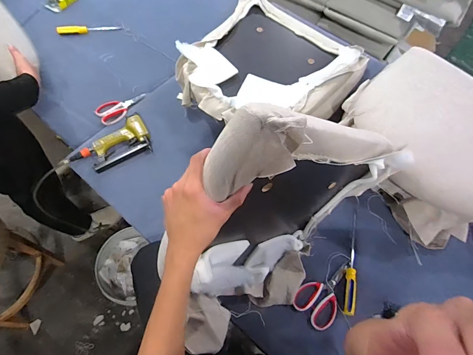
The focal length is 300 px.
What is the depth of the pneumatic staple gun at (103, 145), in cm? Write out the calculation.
Edge pixels: (67, 160), (142, 119)
True size ≈ 26.6 cm
Size in pixels = √((142 - 67)² + (160 - 119)²) = 85 px
Distance = focal length · true size / size in pixels = 300 · 26.6 / 85 = 93.9 cm
